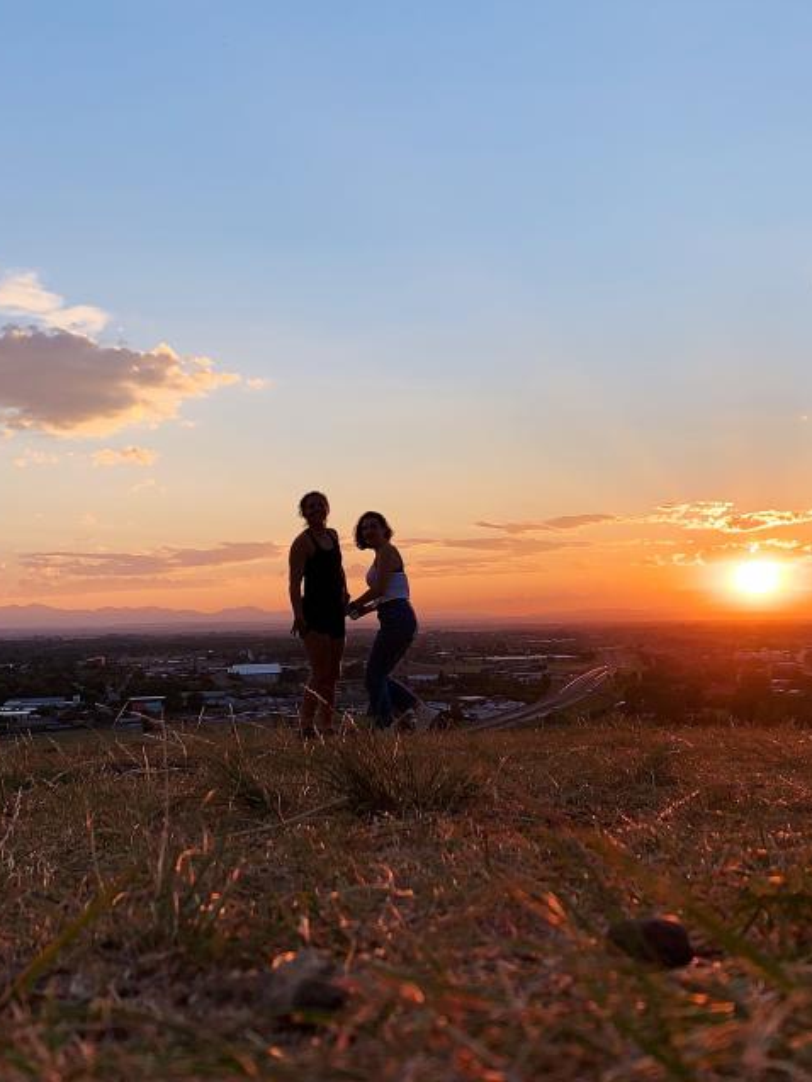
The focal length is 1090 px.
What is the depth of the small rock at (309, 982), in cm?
197.3
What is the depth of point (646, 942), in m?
2.242
